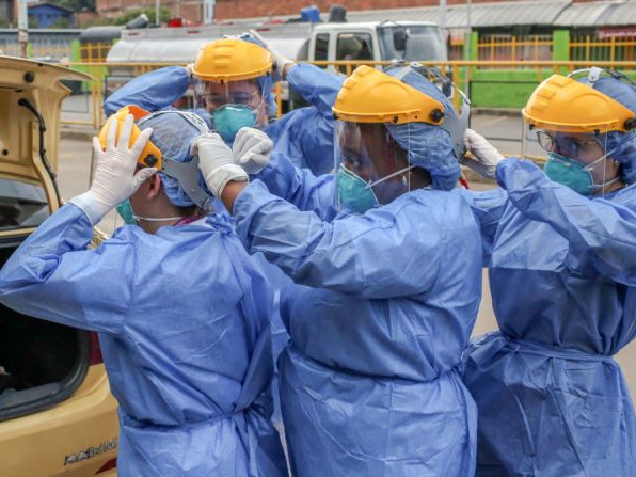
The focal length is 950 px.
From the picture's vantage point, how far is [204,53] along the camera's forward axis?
13.8 feet

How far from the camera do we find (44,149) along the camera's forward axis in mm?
3438

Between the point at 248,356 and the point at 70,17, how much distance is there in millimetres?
59075

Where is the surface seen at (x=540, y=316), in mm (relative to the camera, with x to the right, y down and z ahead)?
(681, 238, 2906)

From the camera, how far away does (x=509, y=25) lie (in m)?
26.2

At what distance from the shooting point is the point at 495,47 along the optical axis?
76.0 feet

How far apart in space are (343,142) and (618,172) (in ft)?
3.14

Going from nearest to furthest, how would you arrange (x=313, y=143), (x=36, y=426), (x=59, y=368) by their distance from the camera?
(x=36, y=426), (x=59, y=368), (x=313, y=143)

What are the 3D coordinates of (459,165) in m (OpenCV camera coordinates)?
(0.40, -0.20, 2.68)

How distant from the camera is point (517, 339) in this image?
9.90 ft

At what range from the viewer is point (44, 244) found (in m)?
2.36

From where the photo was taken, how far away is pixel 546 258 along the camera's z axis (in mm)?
2854

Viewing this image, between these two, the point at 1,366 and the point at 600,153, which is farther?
the point at 1,366

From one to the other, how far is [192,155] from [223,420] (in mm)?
696

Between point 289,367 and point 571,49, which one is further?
point 571,49

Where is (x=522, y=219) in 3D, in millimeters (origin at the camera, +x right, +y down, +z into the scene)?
(635, -60, 2954)

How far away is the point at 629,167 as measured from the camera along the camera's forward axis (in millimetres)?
2986

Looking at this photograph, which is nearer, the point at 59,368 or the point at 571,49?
the point at 59,368

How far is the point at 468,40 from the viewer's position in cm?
2255

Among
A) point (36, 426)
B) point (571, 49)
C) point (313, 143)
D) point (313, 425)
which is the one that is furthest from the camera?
point (571, 49)

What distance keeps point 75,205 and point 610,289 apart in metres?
1.56

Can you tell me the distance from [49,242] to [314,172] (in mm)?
2382

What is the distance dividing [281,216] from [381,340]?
1.40ft
